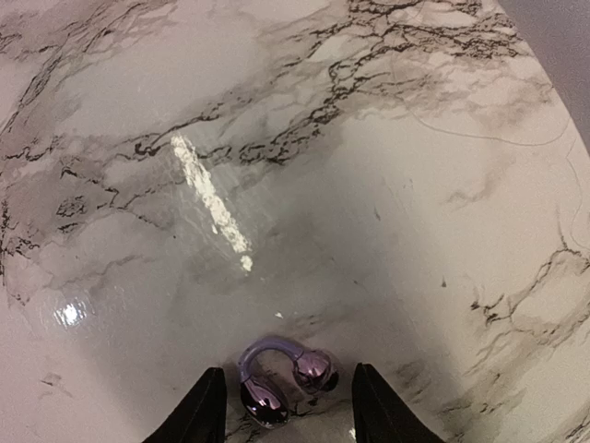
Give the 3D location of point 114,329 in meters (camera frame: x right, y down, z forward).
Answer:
(-0.060, 0.038, 0.095)

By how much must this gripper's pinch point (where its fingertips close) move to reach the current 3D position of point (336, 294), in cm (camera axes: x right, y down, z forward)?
(1.4, -2.9, 0.2)

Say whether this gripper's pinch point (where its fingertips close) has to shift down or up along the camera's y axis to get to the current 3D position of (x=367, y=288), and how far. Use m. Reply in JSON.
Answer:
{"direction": "up", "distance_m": 0.030}

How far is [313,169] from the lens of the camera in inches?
3.80

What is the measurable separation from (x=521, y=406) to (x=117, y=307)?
0.166m

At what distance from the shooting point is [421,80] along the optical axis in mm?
97

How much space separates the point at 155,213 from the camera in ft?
0.315

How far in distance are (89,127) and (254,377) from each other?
0.338 ft

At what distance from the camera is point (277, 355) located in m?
0.095

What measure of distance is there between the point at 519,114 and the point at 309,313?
0.110 meters

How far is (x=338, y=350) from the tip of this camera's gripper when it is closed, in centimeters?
1.8

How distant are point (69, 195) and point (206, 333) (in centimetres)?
6.9

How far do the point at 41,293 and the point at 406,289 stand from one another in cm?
13.3

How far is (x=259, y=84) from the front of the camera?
97mm

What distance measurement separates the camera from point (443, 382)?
0.311ft

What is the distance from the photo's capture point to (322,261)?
9.6cm

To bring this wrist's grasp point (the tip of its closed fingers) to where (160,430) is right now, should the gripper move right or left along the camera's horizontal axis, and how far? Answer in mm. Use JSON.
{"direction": "left", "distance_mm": 30}

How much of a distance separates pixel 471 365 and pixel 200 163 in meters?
0.118

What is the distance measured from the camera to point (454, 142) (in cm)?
9.7

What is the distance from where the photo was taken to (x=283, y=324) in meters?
0.095

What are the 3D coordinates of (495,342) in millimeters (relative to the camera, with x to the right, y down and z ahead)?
(78, 46, 95)

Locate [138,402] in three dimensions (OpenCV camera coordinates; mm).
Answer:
(-54, 67, 94)
